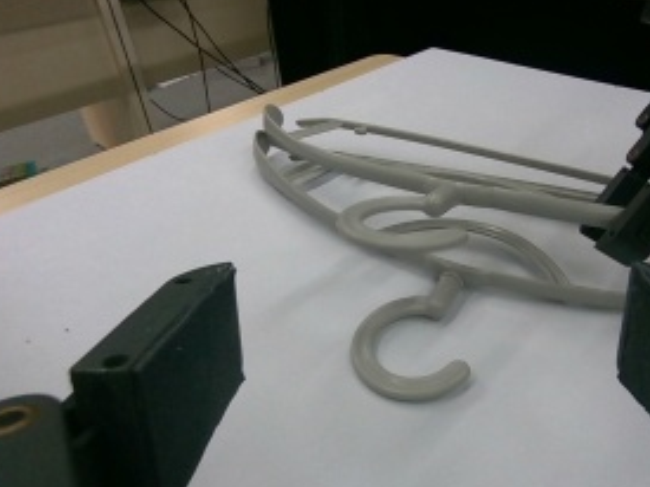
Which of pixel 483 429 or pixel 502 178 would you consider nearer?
pixel 483 429

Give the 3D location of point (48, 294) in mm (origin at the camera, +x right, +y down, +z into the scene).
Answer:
(-164, 31, 330)

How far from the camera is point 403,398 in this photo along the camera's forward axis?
23.3cm

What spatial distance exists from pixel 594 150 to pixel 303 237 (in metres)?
0.256

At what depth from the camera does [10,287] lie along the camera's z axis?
1.117 feet

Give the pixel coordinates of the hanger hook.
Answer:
[410,381]

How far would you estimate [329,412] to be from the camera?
9.20 inches

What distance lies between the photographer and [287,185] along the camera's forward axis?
1.289 ft

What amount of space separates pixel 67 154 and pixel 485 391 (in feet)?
6.908

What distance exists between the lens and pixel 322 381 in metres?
0.248

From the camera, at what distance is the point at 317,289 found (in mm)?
305

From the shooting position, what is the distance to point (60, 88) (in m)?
1.543

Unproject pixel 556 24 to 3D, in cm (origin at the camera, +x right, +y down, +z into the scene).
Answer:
(44.8, -42.4, 94.9)

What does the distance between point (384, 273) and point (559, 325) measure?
10.5 centimetres

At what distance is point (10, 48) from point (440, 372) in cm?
156.9

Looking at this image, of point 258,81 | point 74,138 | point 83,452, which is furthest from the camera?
point 74,138

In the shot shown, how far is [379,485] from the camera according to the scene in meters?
0.202

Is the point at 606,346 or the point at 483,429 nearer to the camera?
the point at 483,429
